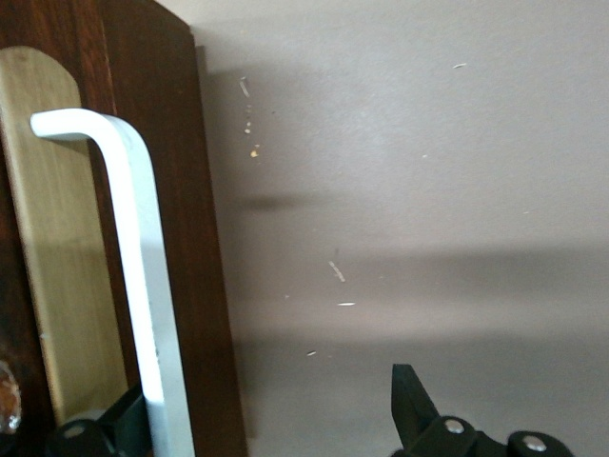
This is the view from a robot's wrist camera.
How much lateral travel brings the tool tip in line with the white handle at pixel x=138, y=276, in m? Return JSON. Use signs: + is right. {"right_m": -0.045}
